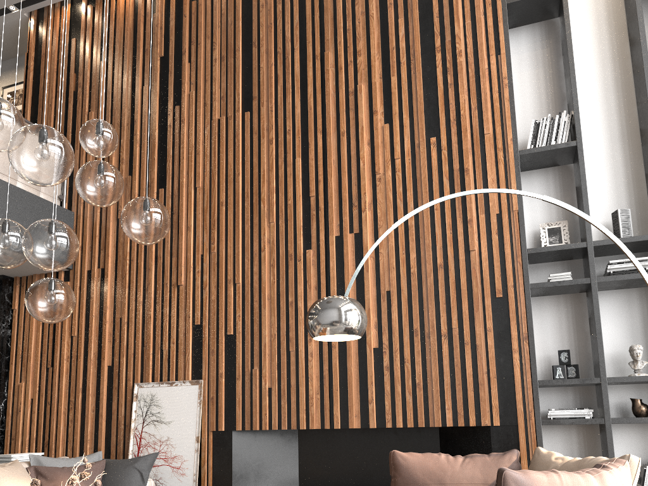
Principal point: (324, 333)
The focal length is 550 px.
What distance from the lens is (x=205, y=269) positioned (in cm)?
507

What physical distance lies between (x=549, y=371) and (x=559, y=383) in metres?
0.36

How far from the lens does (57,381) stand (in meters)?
5.48

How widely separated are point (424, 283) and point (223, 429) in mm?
2110

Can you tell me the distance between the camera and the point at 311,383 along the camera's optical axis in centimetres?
456

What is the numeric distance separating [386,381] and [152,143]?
332cm

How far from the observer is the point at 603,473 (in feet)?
7.05

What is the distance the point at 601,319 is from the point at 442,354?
4.29 feet

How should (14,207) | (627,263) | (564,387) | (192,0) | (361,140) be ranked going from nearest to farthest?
1. (627,263)
2. (564,387)
3. (361,140)
4. (14,207)
5. (192,0)

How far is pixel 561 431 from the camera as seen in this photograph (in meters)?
4.35

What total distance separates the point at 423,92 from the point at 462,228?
1.25 m

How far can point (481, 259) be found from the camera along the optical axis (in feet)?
14.0

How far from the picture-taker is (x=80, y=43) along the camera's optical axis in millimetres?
6045

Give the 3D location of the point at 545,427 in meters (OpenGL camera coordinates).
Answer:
(1.76, -0.75, -4.39)

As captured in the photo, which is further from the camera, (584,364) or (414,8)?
(414,8)

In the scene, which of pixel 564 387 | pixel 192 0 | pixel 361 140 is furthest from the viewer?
pixel 192 0

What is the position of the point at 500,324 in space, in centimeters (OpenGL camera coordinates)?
(132, 7, -415)

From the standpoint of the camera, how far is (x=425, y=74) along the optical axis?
4.64m

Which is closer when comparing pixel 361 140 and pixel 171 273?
pixel 361 140

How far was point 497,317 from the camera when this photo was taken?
417 cm

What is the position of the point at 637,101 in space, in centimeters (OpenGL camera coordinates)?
(253, 187, -447)

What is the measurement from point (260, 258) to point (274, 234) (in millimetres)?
249
